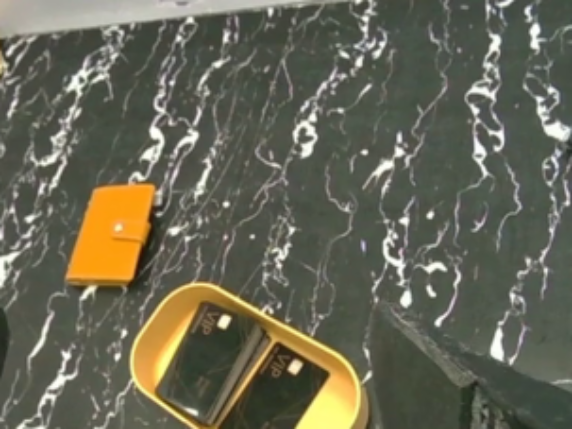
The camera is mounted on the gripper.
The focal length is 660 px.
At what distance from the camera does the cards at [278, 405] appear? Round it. 50 cm.
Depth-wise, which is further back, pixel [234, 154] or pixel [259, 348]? Pixel [234, 154].
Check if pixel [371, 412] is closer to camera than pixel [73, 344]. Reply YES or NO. YES.
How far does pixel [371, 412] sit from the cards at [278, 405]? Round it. 7 cm.
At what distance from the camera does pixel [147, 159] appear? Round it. 69 cm.
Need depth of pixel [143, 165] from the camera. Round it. 68 cm.
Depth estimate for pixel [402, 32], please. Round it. 66 cm.
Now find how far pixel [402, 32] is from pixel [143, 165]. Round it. 29 cm.
